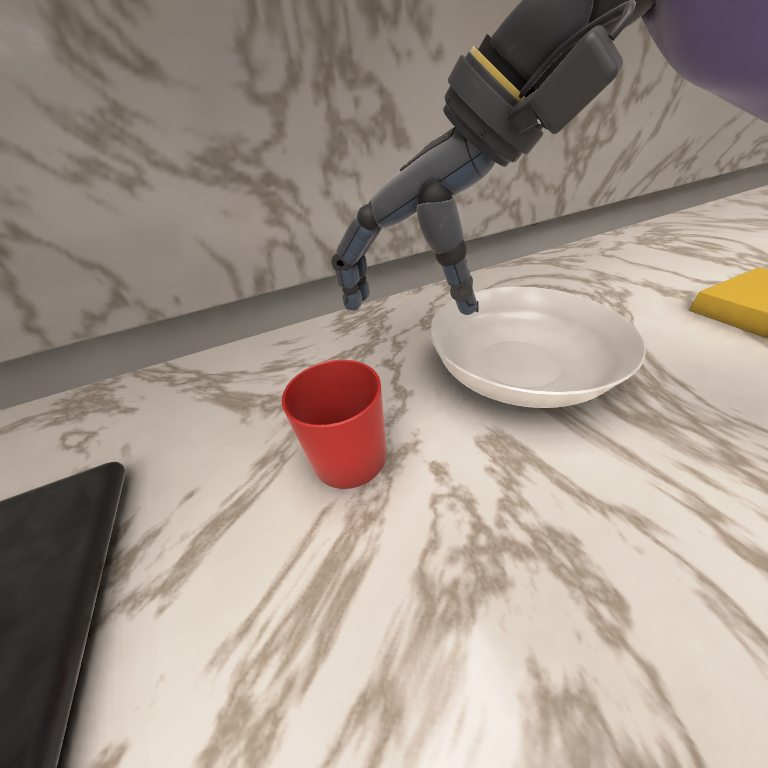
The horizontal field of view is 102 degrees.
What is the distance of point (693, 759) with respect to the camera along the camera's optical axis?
15.1cm

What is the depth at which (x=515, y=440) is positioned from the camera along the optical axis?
302mm

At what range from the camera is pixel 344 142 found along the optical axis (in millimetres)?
538

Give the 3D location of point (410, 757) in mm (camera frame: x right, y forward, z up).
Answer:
(14, 159, -194)

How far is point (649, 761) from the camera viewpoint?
15.1cm

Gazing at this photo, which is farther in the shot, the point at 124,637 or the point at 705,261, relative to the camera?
the point at 705,261

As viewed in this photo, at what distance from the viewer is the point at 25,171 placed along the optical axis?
16.12 inches

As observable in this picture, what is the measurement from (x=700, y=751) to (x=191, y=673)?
0.921 ft

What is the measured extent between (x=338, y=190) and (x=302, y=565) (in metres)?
0.609

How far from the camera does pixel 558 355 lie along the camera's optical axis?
1.250 feet

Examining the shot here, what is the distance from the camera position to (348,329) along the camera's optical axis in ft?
1.615

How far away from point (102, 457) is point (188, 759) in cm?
29.1

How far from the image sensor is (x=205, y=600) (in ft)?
0.728

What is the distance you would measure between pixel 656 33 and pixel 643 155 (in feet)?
3.282

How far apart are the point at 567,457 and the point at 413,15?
2.259ft

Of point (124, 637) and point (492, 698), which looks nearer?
point (492, 698)

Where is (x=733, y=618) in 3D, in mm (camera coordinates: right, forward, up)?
(214, 188, -144)

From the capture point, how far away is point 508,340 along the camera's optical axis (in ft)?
1.366

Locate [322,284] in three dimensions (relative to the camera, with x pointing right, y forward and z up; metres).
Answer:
(-0.147, 0.733, 0.238)

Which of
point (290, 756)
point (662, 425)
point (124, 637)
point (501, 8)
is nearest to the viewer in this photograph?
point (290, 756)

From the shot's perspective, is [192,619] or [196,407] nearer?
[192,619]

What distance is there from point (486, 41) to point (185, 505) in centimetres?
39.5

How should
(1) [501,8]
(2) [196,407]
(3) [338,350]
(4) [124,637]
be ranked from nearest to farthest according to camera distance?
(4) [124,637], (2) [196,407], (3) [338,350], (1) [501,8]
